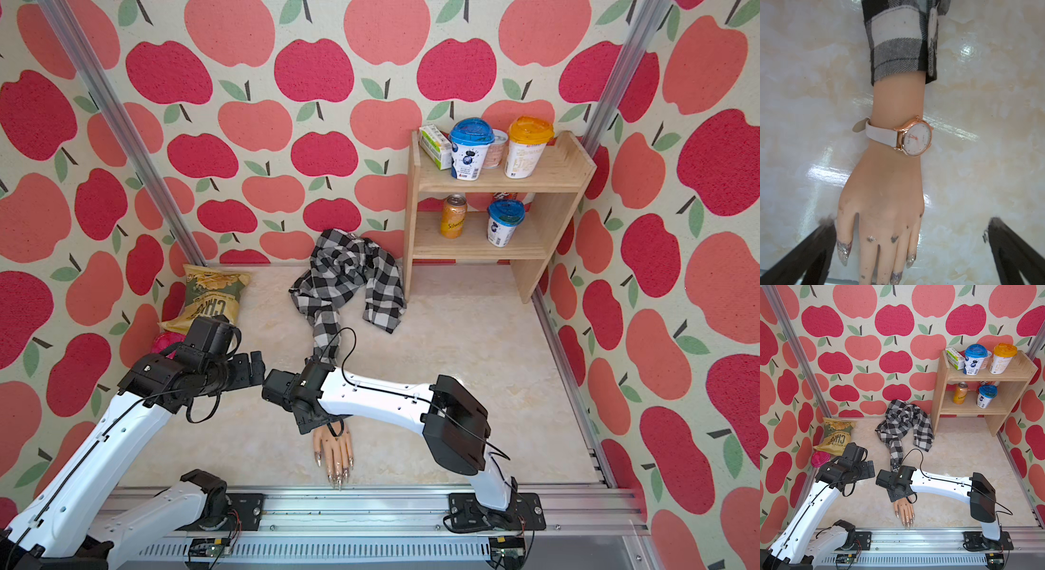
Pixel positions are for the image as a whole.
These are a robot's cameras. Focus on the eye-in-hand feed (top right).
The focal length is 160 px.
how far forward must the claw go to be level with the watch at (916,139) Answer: Still 0.049 m.
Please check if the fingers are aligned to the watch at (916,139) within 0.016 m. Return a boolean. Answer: False
